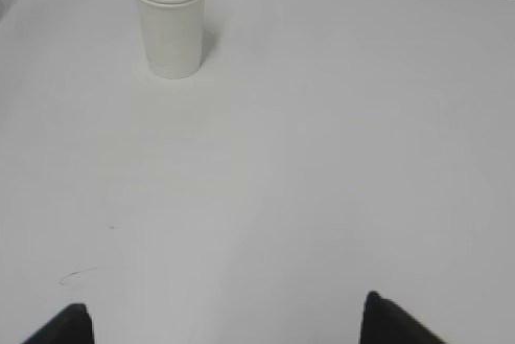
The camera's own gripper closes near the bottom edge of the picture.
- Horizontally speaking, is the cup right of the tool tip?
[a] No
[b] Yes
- [a] No
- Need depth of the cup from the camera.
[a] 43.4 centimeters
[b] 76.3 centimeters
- [a] 43.4 centimeters
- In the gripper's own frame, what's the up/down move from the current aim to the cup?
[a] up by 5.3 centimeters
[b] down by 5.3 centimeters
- [a] up by 5.3 centimeters
